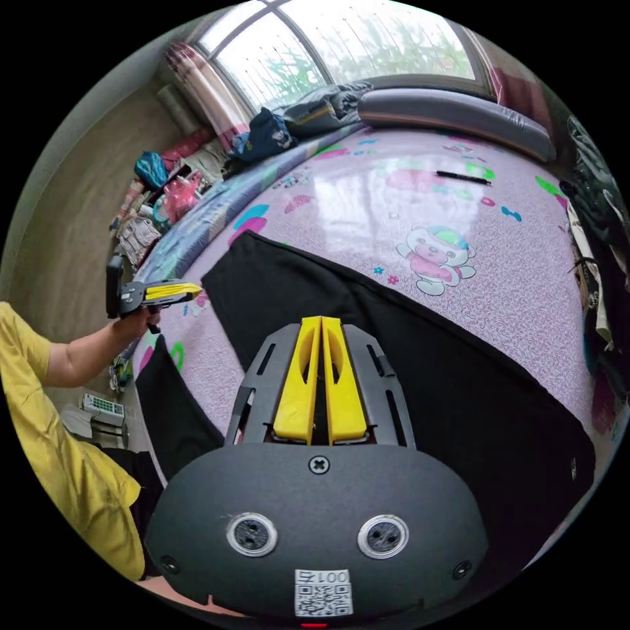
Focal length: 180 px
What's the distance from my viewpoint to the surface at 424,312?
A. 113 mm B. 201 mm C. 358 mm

B

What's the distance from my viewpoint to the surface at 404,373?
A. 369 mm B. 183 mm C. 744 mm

B

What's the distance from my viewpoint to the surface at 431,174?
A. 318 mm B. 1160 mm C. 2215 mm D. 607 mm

A

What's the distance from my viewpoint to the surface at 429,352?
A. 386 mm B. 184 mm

B

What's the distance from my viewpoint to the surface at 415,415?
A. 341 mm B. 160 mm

B

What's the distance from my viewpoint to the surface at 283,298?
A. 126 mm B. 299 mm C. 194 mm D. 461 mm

B

